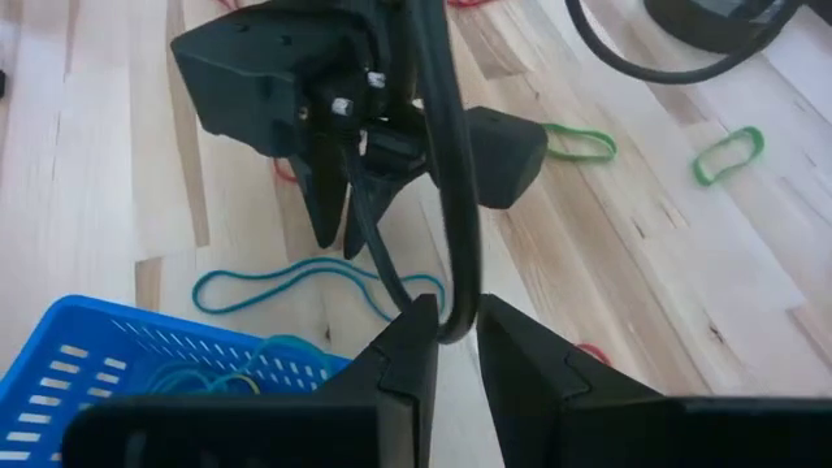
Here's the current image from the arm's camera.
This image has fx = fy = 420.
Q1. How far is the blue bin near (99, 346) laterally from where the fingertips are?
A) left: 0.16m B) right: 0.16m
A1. A

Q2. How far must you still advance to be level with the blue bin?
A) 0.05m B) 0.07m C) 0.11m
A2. B

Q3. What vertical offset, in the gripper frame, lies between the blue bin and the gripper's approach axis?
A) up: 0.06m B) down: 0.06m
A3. B

